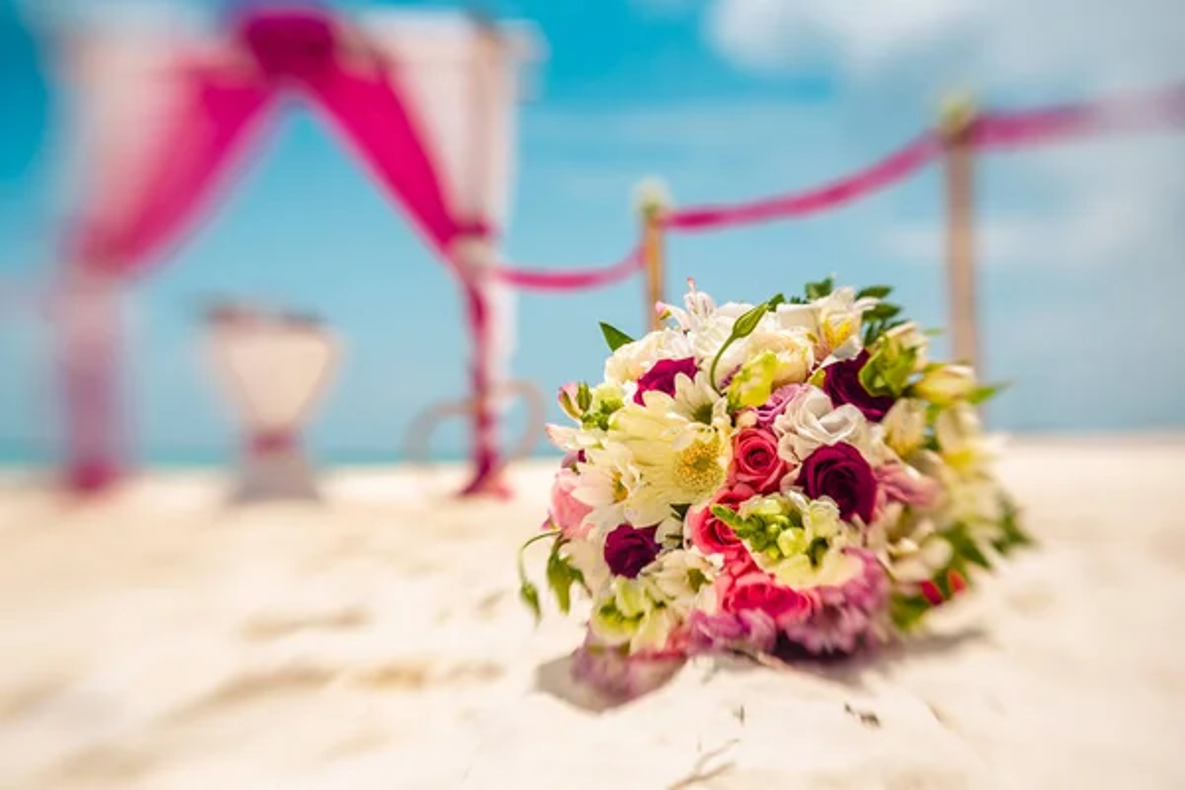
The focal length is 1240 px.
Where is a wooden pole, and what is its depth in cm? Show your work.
Position in the image: (960, 230)
Endpoints: (956, 101), (964, 362)
Apparent size = √((964 − 956)² + (362 − 101)²) = 261 px
True size ≈ 95.7 cm
Depth = focal length × true size / apparent size = 1240 × 95.7 / 261 = 454.7 cm
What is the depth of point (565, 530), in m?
2.206
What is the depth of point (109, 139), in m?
5.153
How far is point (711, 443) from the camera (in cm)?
213.5
